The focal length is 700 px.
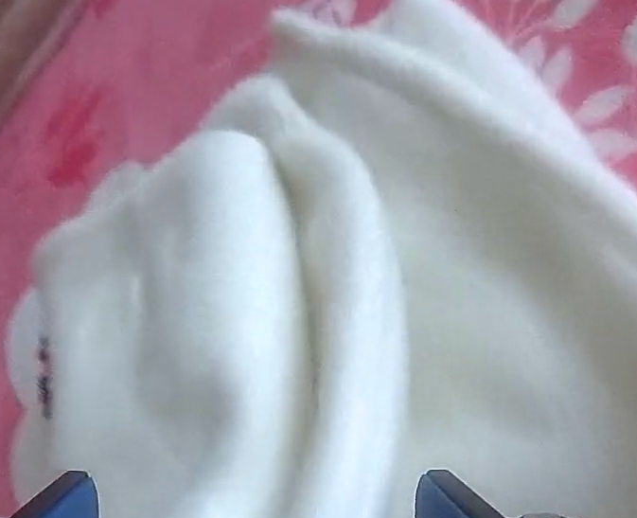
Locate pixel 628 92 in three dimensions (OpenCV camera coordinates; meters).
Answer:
(0.098, -0.054, 0.203)

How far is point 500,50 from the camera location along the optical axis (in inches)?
9.20

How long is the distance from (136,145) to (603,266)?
320 mm

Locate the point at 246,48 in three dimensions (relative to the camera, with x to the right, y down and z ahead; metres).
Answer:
(-0.037, -0.112, 0.362)

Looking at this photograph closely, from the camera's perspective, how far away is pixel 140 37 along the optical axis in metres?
0.47

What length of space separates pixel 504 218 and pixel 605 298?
3.5 cm

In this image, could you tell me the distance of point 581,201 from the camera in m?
0.16

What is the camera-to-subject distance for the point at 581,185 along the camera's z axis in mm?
157

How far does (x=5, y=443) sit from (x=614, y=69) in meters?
0.39

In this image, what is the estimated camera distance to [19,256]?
47.7 centimetres

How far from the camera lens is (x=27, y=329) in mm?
423

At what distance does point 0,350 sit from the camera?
44.8 centimetres

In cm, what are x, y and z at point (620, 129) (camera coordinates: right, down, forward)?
(9.4, -4.1, 20.2)

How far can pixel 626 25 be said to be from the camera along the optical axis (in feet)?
0.69

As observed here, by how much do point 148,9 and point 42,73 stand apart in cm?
16.6

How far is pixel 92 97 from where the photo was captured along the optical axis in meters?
0.48
